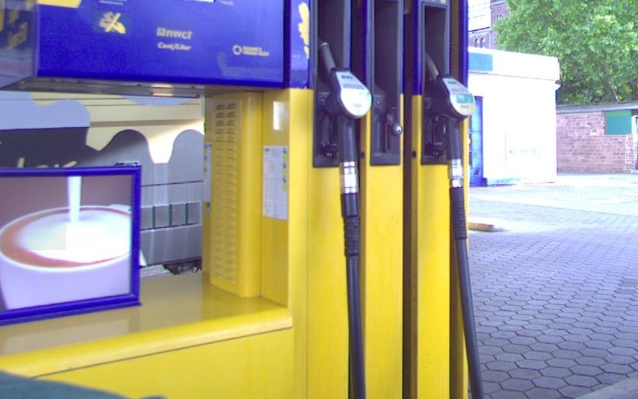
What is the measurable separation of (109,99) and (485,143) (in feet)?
63.0

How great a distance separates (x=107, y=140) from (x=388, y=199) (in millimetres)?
5935

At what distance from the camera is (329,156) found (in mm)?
20992

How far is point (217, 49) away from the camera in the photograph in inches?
60.2

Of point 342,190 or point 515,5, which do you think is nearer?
point 342,190

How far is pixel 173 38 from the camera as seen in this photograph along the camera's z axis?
1507 mm

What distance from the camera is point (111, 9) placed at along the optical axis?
1.23 meters

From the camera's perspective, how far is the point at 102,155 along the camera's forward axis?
17.3 feet

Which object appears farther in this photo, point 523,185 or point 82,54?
point 523,185

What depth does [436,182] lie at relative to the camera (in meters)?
10.7

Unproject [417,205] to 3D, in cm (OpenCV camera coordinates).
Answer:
(151, 10, 1058)

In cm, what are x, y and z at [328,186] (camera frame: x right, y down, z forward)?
(32, -38, 2111)

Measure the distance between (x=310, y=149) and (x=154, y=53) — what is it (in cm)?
2062

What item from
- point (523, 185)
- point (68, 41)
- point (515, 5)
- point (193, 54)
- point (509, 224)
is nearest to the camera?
point (193, 54)

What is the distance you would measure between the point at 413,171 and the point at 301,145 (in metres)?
12.1

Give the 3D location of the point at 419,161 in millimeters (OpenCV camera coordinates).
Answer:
(1608, -562, 10923)

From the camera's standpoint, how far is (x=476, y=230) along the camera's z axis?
10975mm

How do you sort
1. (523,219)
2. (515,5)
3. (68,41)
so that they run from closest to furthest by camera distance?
(68,41), (523,219), (515,5)

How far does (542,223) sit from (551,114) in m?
13.7

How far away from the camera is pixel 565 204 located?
53.4ft

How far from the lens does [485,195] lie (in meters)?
19.1

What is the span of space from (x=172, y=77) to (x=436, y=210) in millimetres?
9539

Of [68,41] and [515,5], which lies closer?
[68,41]
